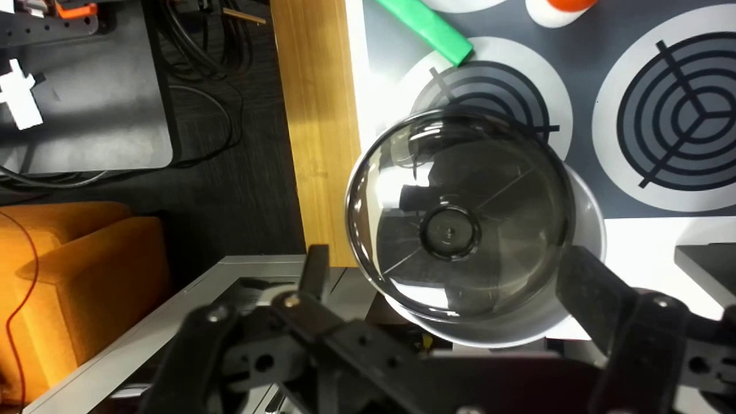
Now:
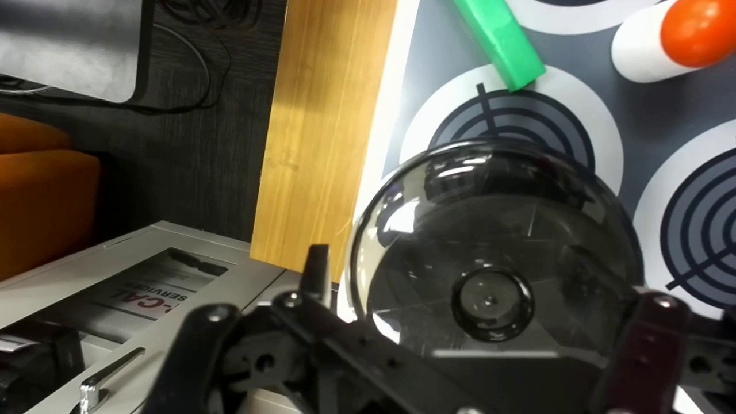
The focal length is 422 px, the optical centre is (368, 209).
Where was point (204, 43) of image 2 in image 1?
[215, 89]
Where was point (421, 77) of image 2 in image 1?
[384, 78]
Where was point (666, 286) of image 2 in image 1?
[639, 186]
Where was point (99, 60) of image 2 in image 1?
[139, 138]
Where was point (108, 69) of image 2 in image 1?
[148, 142]
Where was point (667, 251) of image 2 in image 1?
[630, 156]
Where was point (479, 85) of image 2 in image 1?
[431, 69]
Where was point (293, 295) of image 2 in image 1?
on the gripper
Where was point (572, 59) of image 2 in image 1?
[499, 25]
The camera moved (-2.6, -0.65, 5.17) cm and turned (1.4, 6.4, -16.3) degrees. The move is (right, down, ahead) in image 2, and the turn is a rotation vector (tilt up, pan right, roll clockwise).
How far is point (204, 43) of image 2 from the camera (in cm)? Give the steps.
In image 1: (215, 89)
Lens distortion: small
Corrected for the turn = (215, 89) rotated by (-1.4, -6.4, 16.3) degrees = (202, 49)
Disparity in y = 49 - 43 = 6 px, too small to triangulate
Depth by eye ≈ 112.2 cm
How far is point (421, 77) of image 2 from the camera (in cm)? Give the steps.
In image 1: (384, 78)
Lens distortion: small
Corrected for the turn = (384, 78) rotated by (-1.4, -6.4, 16.3) degrees = (372, 92)
Disparity in x = 372 - 421 = -49 px
Pixels from centre = 372 - 368 = 4 px
Depth = (focal length × move right - pixels from centre × move ahead) / disparity = (422 × (-2.6) - 4 × 5.17) / (-49) = (-1097.2 - 20.68) / (-49) = -1117.88 / (-49) = 22.8 cm
